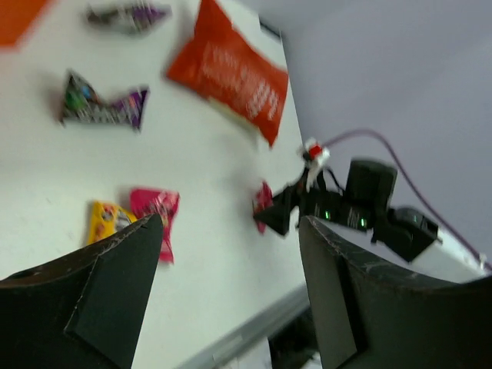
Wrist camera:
Tell me which way, left or right, the TCP should go for the pink packet at (x=147, y=201).

left

the depth at the pink packet at (x=147, y=201) in inches?

about 16.0 in

